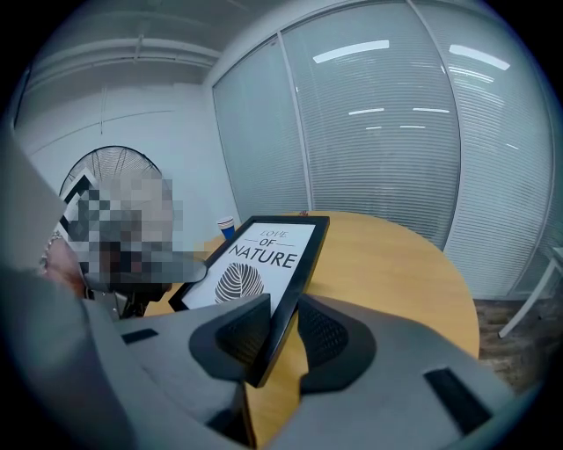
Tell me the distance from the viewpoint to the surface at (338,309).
7.1 cm
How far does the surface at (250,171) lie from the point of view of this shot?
137.1 cm
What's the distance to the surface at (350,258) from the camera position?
36.4 cm
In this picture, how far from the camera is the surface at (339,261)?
36.3 cm
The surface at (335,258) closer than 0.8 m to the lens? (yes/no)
Yes
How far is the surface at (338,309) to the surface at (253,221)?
18.2 cm
